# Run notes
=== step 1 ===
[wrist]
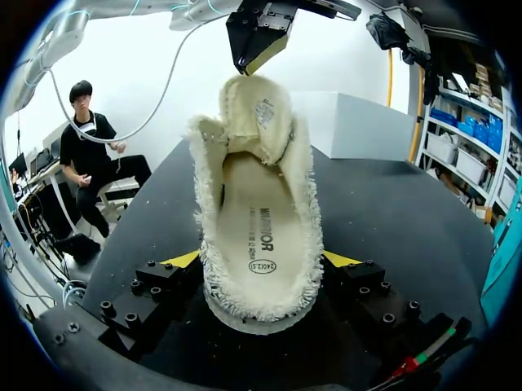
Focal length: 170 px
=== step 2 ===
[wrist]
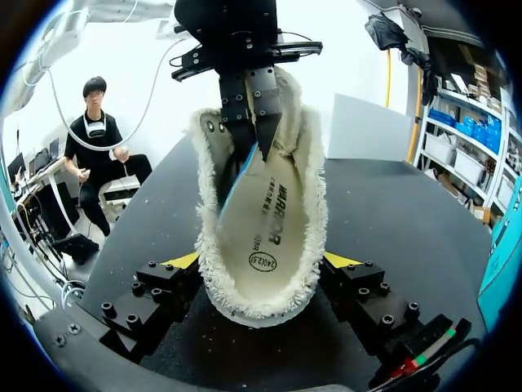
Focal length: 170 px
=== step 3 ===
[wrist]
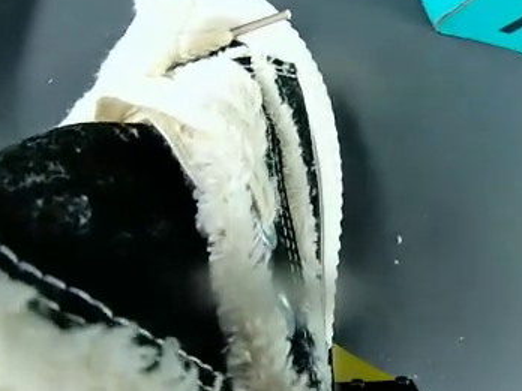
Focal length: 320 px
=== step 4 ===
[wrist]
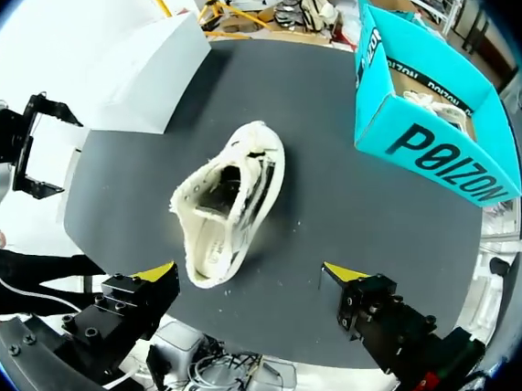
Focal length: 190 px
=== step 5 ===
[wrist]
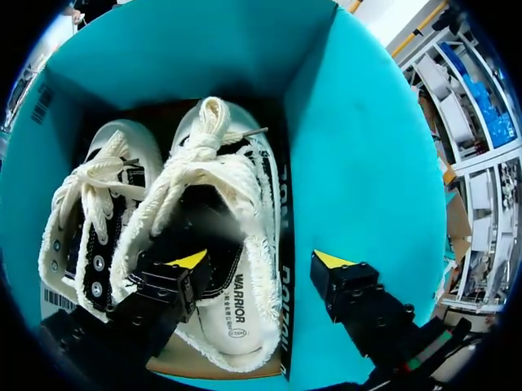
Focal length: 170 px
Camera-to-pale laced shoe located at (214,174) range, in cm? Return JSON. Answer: {"answer_cm": 10.5}
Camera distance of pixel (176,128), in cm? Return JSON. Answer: {"answer_cm": 17.4}
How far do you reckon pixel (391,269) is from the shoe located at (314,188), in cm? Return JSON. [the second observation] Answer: {"answer_cm": 11.2}
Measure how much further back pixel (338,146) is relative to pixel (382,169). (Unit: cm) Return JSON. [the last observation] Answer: {"answer_cm": 3.3}
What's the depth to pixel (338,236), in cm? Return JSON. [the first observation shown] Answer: {"answer_cm": 15.4}
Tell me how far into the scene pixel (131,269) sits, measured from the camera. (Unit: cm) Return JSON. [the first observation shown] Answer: {"answer_cm": 10.9}
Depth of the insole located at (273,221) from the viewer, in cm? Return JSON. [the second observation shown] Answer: {"answer_cm": 10.6}
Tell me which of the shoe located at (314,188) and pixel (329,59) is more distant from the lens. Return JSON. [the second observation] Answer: {"answer": "pixel (329,59)"}
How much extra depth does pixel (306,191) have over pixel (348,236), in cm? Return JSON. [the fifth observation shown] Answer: {"answer_cm": 4.9}
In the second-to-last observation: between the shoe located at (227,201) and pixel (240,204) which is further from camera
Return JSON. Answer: {"answer": "shoe located at (227,201)"}
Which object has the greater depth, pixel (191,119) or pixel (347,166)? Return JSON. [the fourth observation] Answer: {"answer": "pixel (191,119)"}
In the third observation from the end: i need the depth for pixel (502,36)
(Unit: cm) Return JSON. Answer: {"answer_cm": 17.9}
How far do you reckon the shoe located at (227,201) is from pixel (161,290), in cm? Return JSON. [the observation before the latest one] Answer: {"answer_cm": 17.7}
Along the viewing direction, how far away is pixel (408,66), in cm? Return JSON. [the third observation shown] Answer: {"answer_cm": 18.6}
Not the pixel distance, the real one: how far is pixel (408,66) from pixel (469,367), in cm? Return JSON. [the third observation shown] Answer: {"answer_cm": 23.0}
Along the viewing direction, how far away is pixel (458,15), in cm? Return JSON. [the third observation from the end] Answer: {"answer_cm": 16.6}
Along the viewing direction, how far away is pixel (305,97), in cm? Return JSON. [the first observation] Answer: {"answer_cm": 40.9}
